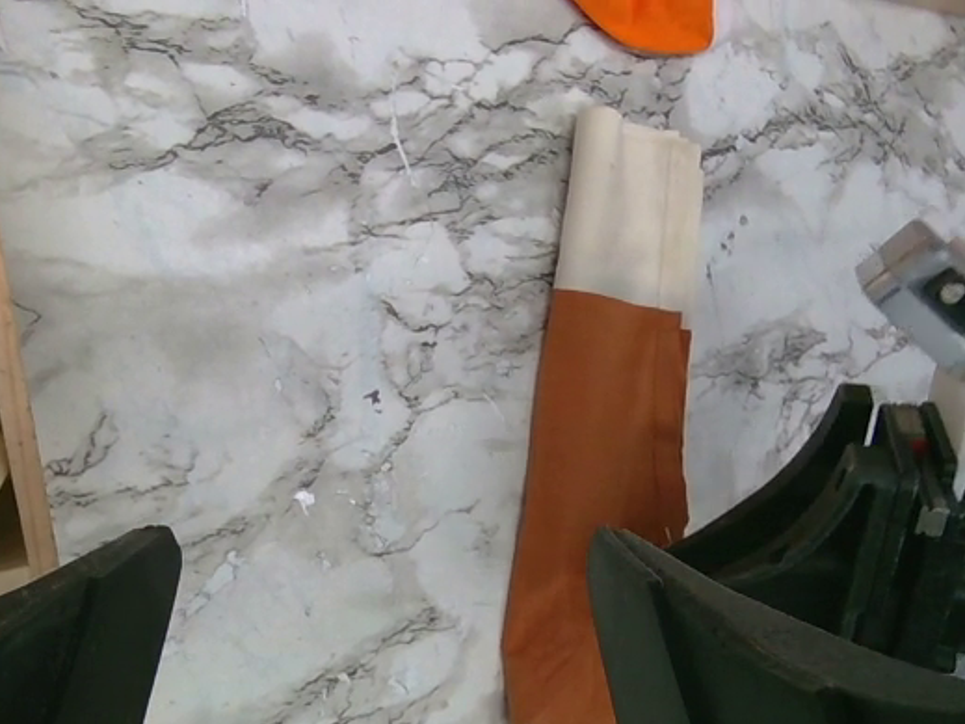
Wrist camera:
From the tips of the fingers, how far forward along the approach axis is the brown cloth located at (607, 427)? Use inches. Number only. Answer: 5
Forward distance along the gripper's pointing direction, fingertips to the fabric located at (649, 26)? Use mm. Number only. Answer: 257
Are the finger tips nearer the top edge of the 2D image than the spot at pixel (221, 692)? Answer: yes
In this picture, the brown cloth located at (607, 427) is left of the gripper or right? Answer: right
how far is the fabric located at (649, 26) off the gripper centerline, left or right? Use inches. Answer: right 4
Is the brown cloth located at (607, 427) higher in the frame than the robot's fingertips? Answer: yes
